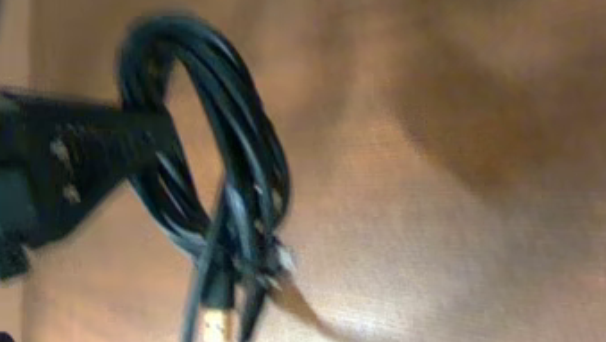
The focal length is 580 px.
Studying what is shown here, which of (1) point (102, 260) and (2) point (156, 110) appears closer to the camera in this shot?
(2) point (156, 110)

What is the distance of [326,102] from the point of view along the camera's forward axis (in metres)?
0.361

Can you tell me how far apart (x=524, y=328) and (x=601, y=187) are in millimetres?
70

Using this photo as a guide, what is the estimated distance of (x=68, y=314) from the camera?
2.459 feet

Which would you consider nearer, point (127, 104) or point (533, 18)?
point (533, 18)

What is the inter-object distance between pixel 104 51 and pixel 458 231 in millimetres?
531

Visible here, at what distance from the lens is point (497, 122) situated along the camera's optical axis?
26.4 centimetres

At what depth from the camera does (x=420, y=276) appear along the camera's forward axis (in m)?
0.297

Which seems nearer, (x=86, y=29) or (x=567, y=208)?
(x=567, y=208)

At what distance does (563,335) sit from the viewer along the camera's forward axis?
237 millimetres

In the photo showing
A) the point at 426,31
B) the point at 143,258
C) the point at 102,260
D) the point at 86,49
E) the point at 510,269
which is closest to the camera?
the point at 510,269

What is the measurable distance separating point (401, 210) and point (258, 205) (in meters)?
0.093

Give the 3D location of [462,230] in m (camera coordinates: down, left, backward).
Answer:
(0.028, -0.076, -0.278)

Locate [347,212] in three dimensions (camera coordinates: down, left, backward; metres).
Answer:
(0.024, -0.026, -0.342)

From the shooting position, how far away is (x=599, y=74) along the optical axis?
0.748 feet

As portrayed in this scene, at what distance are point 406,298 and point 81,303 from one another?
0.530m

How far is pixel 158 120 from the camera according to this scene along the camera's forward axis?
0.956 ft

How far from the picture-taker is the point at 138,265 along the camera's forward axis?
0.579m

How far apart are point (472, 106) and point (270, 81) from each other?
0.171 metres

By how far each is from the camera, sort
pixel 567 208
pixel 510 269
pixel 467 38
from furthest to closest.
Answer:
pixel 467 38
pixel 510 269
pixel 567 208

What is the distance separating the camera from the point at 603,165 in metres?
0.226

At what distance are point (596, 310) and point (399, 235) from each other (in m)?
0.107

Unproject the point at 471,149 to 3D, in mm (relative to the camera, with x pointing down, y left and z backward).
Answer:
(-10, -80, -275)
